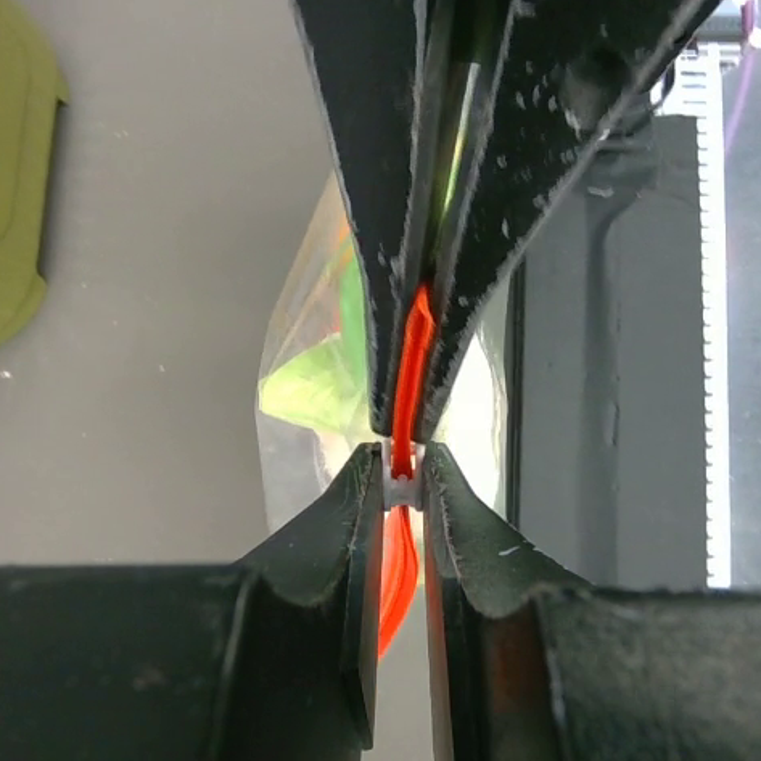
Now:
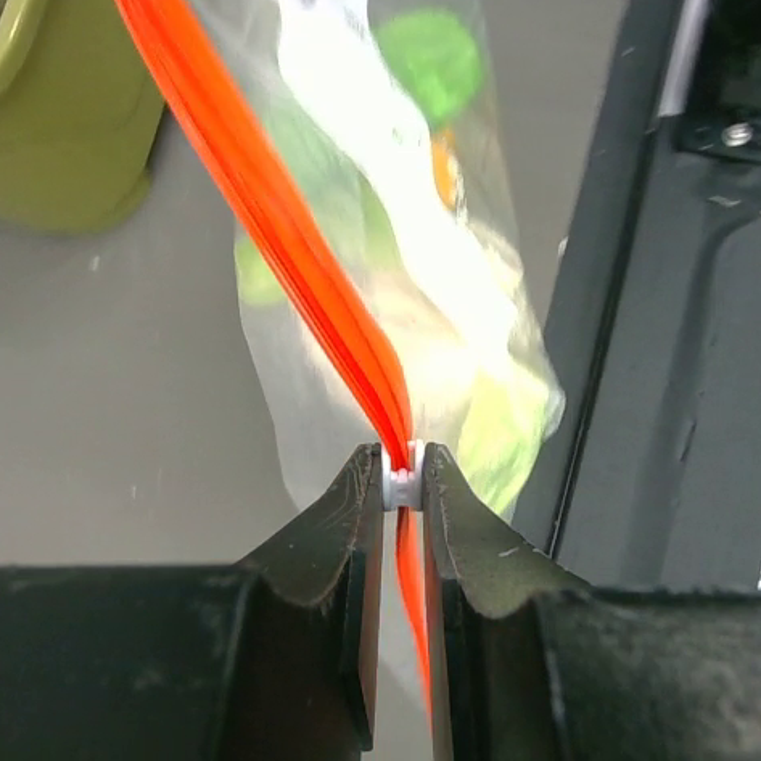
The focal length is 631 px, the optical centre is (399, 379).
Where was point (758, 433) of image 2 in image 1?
[676, 404]
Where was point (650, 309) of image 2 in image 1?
[554, 307]
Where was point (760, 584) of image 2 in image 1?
[709, 546]
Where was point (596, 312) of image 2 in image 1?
[504, 321]
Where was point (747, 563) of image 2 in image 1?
[692, 529]
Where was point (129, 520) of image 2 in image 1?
hidden
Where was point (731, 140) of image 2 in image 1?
[598, 137]
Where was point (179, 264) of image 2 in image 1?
[91, 357]
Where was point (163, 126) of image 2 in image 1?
[48, 223]
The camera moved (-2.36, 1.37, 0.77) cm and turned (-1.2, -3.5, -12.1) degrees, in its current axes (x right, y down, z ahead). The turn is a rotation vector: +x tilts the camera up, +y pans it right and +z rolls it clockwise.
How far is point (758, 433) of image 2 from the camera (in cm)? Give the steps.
In image 1: (676, 404)
Lens distortion: small
Corrected for the turn = (676, 404) rotated by (1.2, 3.5, 12.1) degrees = (712, 455)
Disparity in x = 712 − 758 = -46 px
Pixels from centre = 712 − 399 = 313 px
Depth = (focal length × move right − pixels from centre × move ahead) ÷ disparity = (631 × (-2.36) − 313 × 0.77) ÷ (-46) = (-1489.16 − 241.01) ÷ (-46) = -1730.17 ÷ (-46) = 37.6 cm
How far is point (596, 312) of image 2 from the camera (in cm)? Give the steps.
In image 1: (504, 321)
Lens distortion: small
Corrected for the turn = (504, 321) rotated by (1.2, 3.5, 12.1) degrees = (555, 335)
Disparity in x = 555 − 596 = -41 px
Pixels from centre = 555 − 399 = 156 px
Depth = (focal length × move right − pixels from centre × move ahead) ÷ disparity = (631 × (-2.36) − 156 × 0.77) ÷ (-41) = (-1489.16 − 120.12) ÷ (-41) = -1609.28 ÷ (-41) = 39.3 cm
